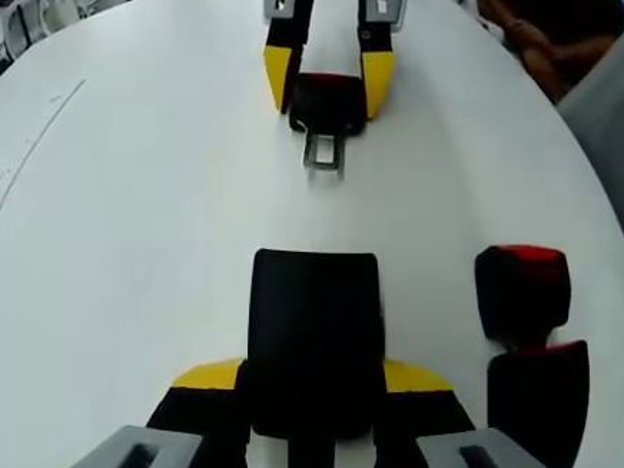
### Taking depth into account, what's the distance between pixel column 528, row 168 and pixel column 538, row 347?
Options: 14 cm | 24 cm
14 cm

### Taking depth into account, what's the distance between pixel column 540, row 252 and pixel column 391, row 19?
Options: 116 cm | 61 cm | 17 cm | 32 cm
17 cm

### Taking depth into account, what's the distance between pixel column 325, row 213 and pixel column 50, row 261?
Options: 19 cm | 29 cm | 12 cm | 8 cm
19 cm

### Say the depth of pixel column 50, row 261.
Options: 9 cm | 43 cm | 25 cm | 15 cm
15 cm

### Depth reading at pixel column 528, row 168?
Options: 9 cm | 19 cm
19 cm

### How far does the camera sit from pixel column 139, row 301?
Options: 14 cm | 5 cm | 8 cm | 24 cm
14 cm

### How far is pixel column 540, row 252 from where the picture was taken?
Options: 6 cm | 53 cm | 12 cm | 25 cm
12 cm

